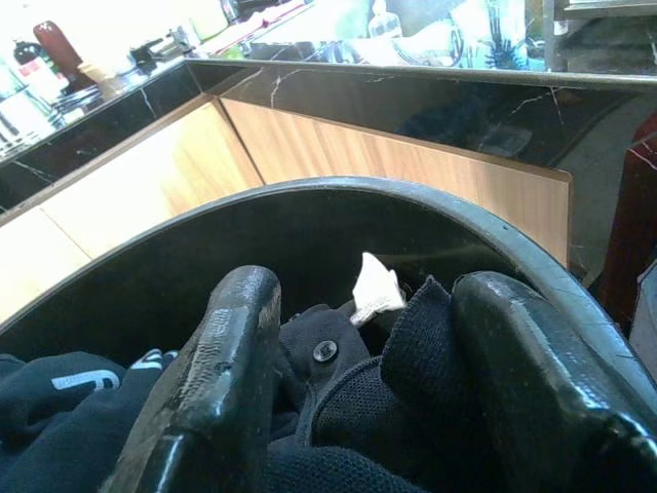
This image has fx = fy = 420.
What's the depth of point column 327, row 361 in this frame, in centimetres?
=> Around 17cm.
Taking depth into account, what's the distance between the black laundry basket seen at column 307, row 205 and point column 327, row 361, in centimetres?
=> They're about 8cm apart.
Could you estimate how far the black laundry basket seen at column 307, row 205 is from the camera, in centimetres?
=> Depth: 21cm.
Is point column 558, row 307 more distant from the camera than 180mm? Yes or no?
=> no
